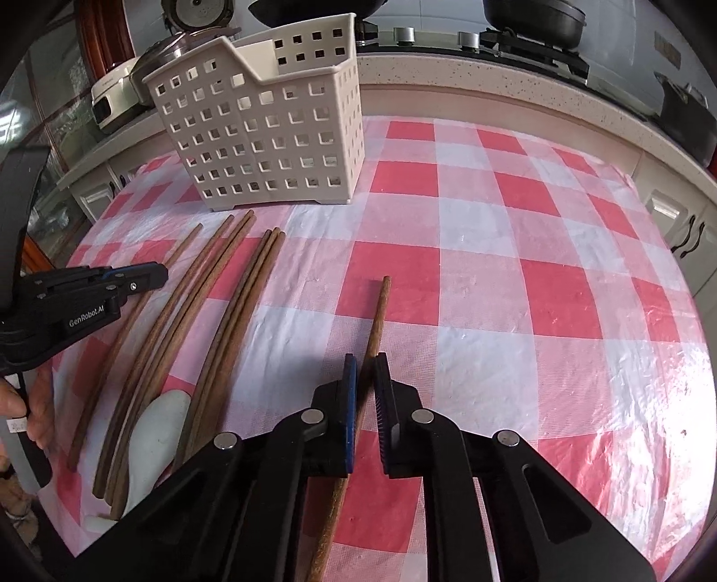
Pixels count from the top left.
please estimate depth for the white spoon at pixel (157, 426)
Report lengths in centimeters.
Depth: 10.7 centimeters.
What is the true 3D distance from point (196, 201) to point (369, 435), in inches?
It's about 11.0 inches.
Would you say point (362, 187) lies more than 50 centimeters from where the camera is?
no
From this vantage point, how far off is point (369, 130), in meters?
Around 0.295 meters.
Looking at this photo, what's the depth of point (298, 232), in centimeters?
Close to 19.6 centimeters.
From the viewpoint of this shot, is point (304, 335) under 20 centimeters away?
yes
